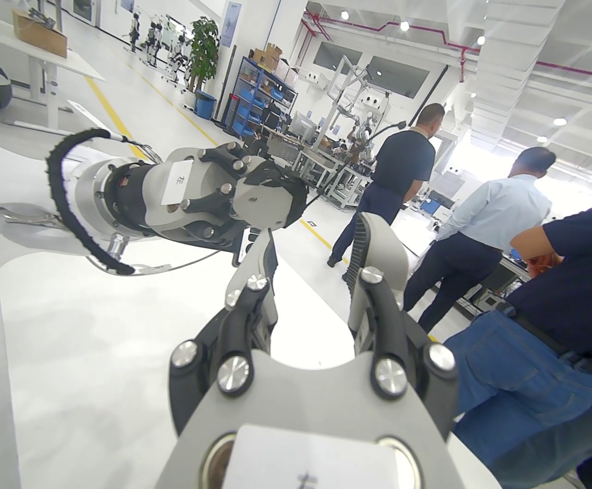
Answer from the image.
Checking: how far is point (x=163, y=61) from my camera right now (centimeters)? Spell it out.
Five hundred twenty-eight centimetres.

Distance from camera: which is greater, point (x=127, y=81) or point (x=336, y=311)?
Point (x=127, y=81).

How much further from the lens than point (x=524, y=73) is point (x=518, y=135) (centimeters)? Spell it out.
One hundred seventy-one centimetres.

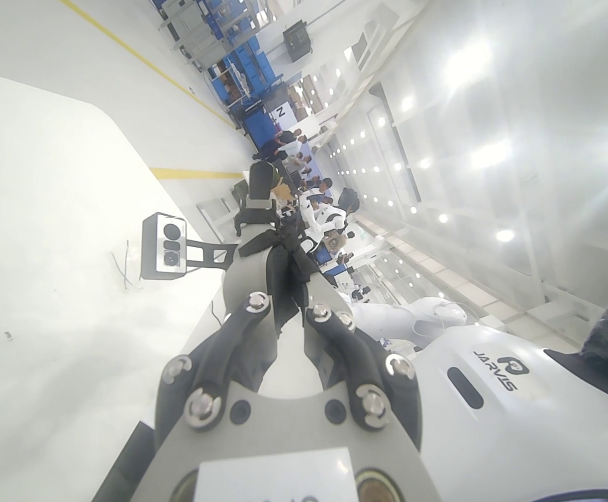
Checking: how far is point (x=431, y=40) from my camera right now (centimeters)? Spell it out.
Three hundred ninety centimetres.

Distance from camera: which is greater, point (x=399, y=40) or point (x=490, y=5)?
Point (x=399, y=40).

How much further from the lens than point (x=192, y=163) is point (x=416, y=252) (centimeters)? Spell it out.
Three hundred seventy-one centimetres.

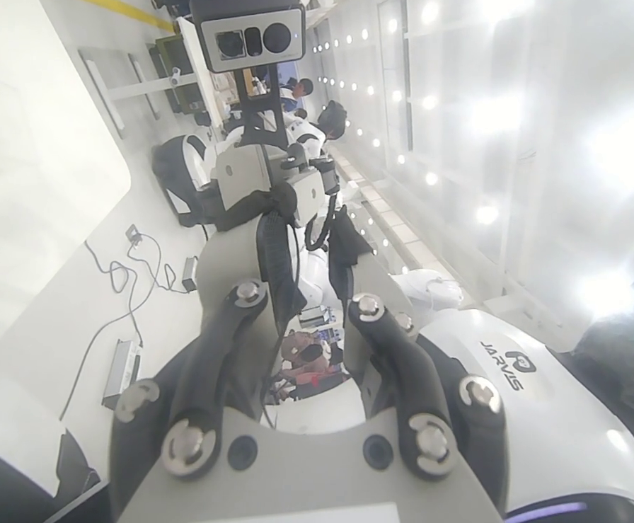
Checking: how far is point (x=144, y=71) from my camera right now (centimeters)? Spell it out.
Two hundred forty-six centimetres.

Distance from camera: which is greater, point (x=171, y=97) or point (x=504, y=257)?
Point (x=504, y=257).

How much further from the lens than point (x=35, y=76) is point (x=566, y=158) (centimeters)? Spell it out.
Three hundred eleven centimetres.

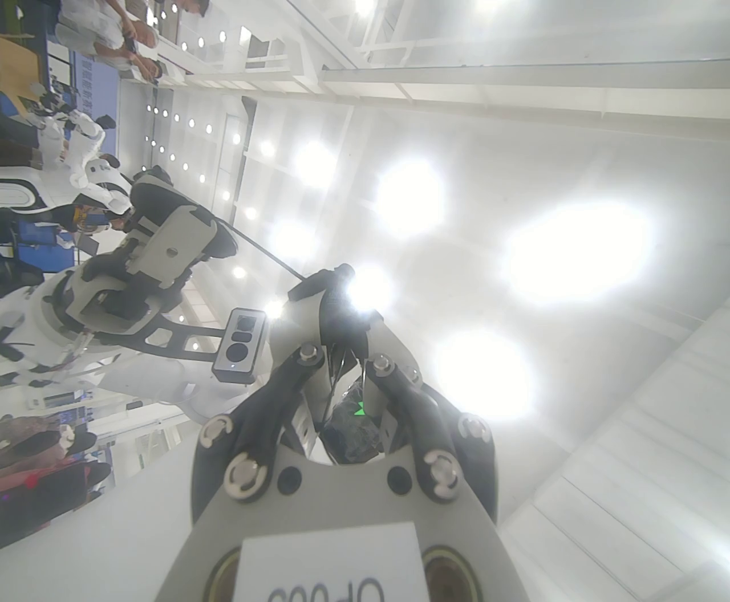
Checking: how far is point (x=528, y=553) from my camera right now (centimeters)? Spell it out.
Three hundred ninety-six centimetres.

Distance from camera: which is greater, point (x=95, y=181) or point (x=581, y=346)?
Point (x=581, y=346).

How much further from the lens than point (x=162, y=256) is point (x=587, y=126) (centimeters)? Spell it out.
Three hundred forty-seven centimetres.

